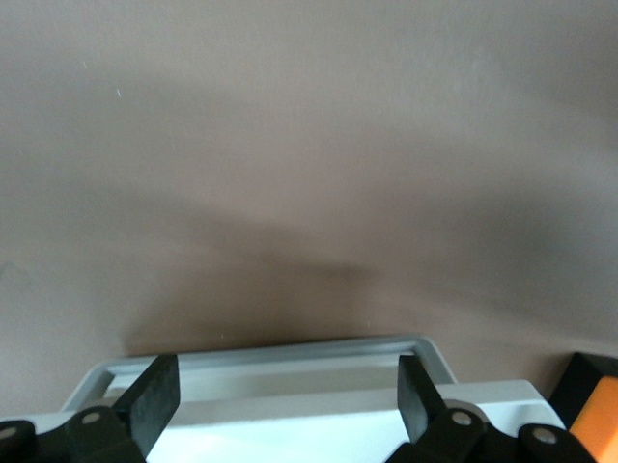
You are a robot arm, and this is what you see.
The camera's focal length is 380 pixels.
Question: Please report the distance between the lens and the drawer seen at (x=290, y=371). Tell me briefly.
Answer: The depth is 30.3 cm.

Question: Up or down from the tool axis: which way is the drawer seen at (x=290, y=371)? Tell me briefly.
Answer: Move down.

